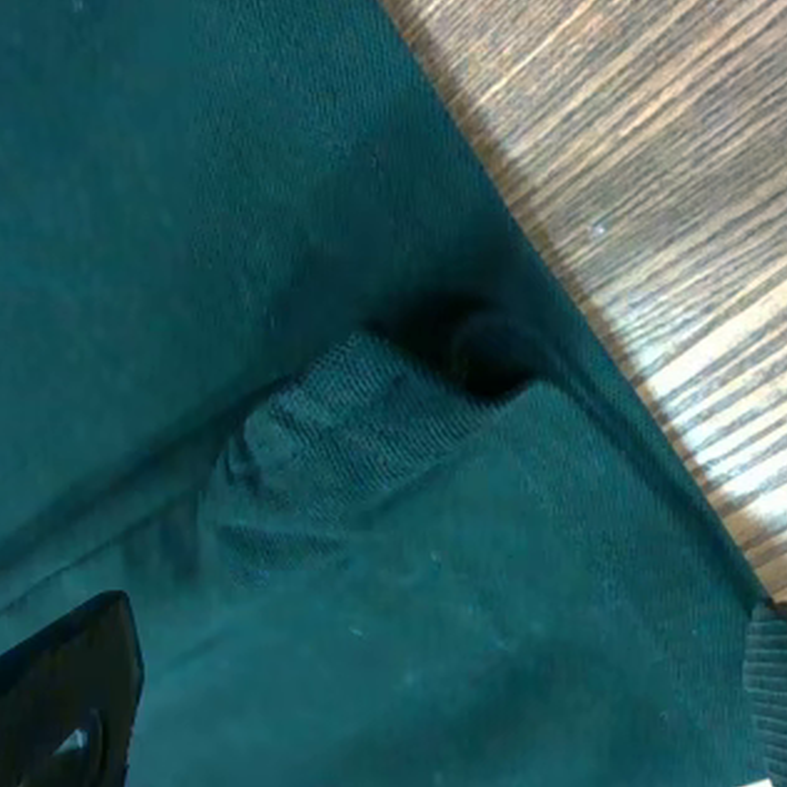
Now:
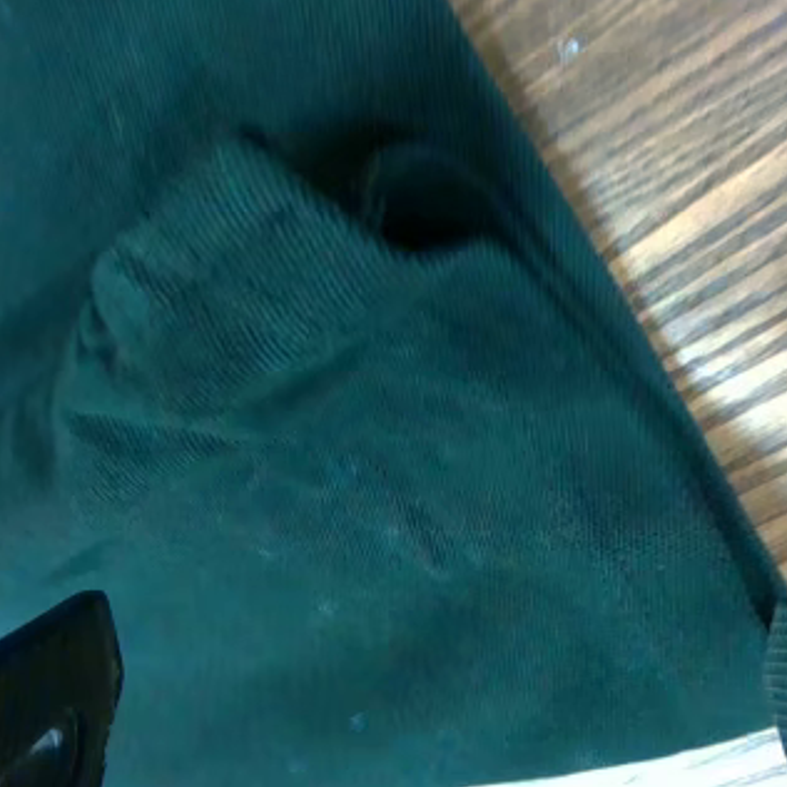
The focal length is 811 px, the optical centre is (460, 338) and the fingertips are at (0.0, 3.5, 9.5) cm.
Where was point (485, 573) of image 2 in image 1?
[546, 643]
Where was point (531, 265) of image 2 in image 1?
[576, 394]
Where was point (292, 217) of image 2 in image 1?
[405, 382]
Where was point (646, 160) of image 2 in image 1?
[661, 310]
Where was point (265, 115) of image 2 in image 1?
[364, 286]
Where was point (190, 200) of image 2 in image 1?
[332, 372]
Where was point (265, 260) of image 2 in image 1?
[383, 411]
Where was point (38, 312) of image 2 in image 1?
[174, 437]
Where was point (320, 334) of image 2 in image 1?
[420, 460]
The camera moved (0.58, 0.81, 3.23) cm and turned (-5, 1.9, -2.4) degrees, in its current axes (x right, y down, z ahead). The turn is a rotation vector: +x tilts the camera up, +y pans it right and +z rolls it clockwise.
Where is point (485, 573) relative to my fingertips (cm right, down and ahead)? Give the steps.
Match in image 1: (546, 643)
Lens distortion: small
Without the rotation = (546, 643) rotated by (5, -1.9, 2.4) degrees = (506, 567)
Disparity in x = 506 - 485 = 21 px
Pixels from centre = 506 - 460 = 46 px
Depth = (focal length * move right - pixels from centre * move ahead) / disparity = (811 * 0.58 - 46 * 3.23) / 21 = (470.38 - 148.58) / 21 = 321.8 / 21 = 15.3 cm
Right of the camera = (x - centre x) * depth / focal length = (485 - 460) * 15.3 / 811 = 0.5 cm
Down from the camera = (y - centre y) * depth / focal length = (573 - 338) * 15.3 / 811 = 4.4 cm
From the fingertips = (right, down, depth) - fingertips = (0.5, 4.4, 15.3) - (0.0, 3.5, 9.5) = (0.5, 0.9, 5.8) cm
Between the fingers? no
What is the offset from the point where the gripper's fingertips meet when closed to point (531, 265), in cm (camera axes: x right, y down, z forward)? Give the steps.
Match in image 1: (576, 394)
Lens distortion: small
Without the rotation = (576, 394) rotated by (5, -1.9, 2.4) degrees = (547, 327)
Disparity in y = 327 - 265 = 62 px
Pixels from centre = 327 - 338 = -11 px
Depth = (focal length * move down - pixels from centre * move ahead) / disparity = (811 * 0.81 - (-11) * 3.23) / 62 = (656.91 - (-35.53)) / 62 = 692.44 / 62 = 11.2 cm
Right of the camera = (x - centre x) * depth / focal length = (531 - 460) * 11.2 / 811 = 1.0 cm
Down from the camera = (y - centre y) * depth / focal length = (265 - 338) * 11.2 / 811 = -1.0 cm
From the fingertips = (right, down, depth) - fingertips = (1.0, -1.0, 11.2) - (0.0, 3.5, 9.5) = (1.0, -4.5, 1.7) cm
Between the fingers? no
